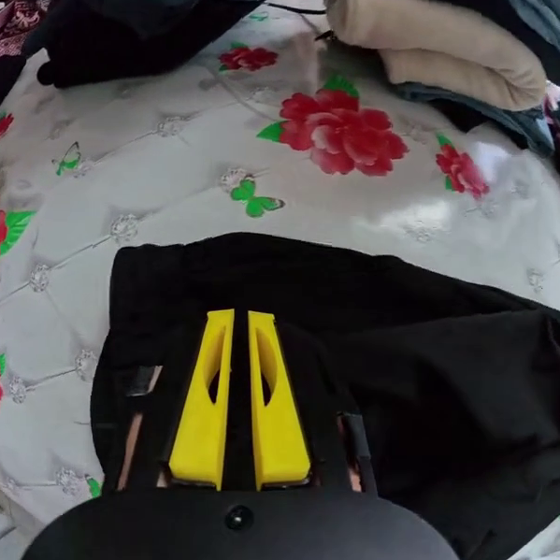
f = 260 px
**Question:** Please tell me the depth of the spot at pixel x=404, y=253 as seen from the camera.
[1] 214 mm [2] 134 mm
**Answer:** [1]

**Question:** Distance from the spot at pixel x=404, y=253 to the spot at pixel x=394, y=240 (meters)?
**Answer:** 0.014 m

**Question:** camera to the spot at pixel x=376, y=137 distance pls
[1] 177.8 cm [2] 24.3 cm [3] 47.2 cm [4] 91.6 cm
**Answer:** [2]

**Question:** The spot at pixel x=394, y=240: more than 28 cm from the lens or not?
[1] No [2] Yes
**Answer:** [1]

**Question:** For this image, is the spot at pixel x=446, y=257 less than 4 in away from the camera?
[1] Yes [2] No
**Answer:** [2]

